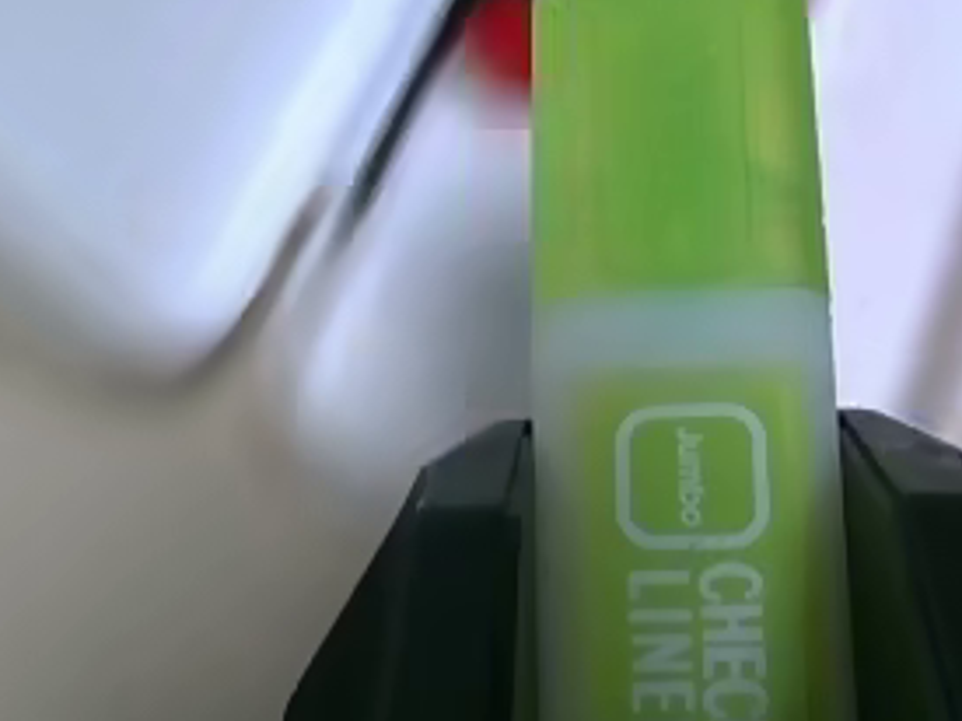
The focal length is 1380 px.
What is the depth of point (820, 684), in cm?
10.1
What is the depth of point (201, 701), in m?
0.17
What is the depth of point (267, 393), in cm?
18.3
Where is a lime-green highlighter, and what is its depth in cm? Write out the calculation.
Pixel: (697, 715)
Opposite edges: (538, 486), (839, 482)
Size in the image = sqrt((839 - 538)**2 + (486 - 482)**2) = 301 px
Physical size ~ 2.3 cm
Distance = focal length * physical size / size in the image = 1380 * 2.3 / 301 = 10.5 cm
